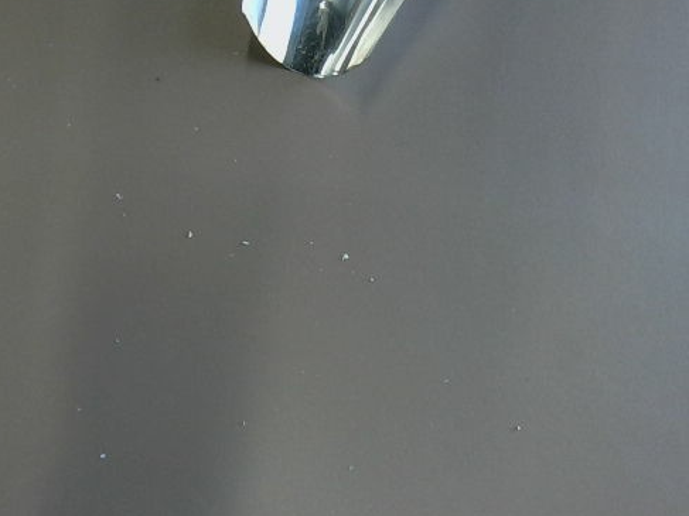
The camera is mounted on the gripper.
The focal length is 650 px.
(1) Say how far the spot at <262, 347> is from the spot at <293, 390>.
[1] 27 millimetres
[2] 13 millimetres
[3] 57 millimetres
Solution: [1] 27 millimetres
(2) The spot at <67, 38> — depth?
[1] 659 millimetres
[2] 339 millimetres
[3] 1281 millimetres
Solution: [2] 339 millimetres
(3) I'm wondering how far the spot at <164, 44> is from the spot at <67, 38>.
[1] 455 millimetres
[2] 52 millimetres
[3] 221 millimetres
[4] 107 millimetres
Solution: [2] 52 millimetres
(4) Work out how far the spot at <262, 347> is from the camera's viewpoint.
[1] 332 millimetres
[2] 161 millimetres
[3] 684 millimetres
[4] 78 millimetres
Solution: [1] 332 millimetres
(5) In this picture, how far from the camera is the spot at <293, 390>?
[1] 1236 millimetres
[2] 640 millimetres
[3] 331 millimetres
[4] 2388 millimetres
Solution: [3] 331 millimetres
